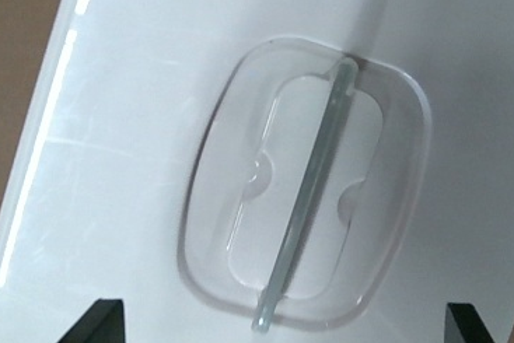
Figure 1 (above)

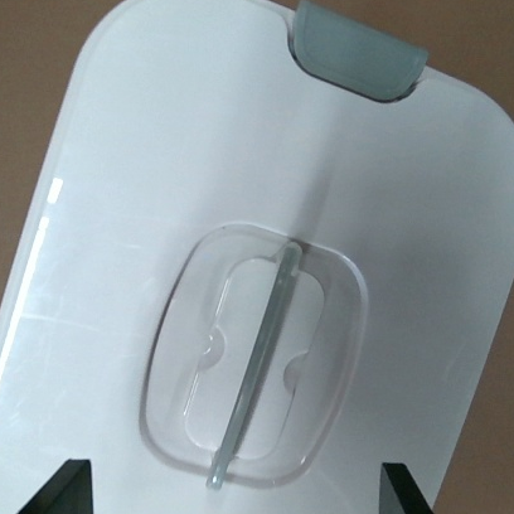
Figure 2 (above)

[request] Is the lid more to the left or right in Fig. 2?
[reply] left
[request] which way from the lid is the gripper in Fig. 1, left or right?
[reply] right
